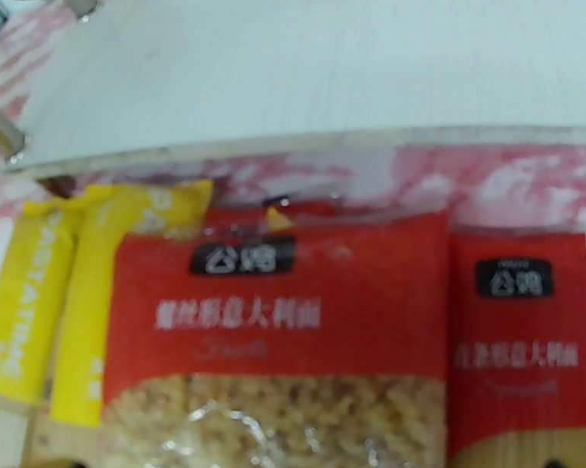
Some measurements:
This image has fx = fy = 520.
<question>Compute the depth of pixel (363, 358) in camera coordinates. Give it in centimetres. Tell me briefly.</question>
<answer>The distance from the camera to pixel (363, 358) is 20.1cm.</answer>
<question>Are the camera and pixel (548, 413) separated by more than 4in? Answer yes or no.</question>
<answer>Yes.</answer>
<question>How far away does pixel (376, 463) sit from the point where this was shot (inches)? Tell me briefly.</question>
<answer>In camera coordinates, pixel (376, 463) has a depth of 7.1in.</answer>
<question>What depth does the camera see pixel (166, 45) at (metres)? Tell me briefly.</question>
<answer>Pixel (166, 45) appears at a camera distance of 0.343m.</answer>
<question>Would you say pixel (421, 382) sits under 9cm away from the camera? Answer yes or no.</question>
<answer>No.</answer>
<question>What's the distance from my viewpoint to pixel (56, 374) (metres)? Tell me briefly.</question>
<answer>From where the picture was taken, pixel (56, 374) is about 0.271m away.</answer>
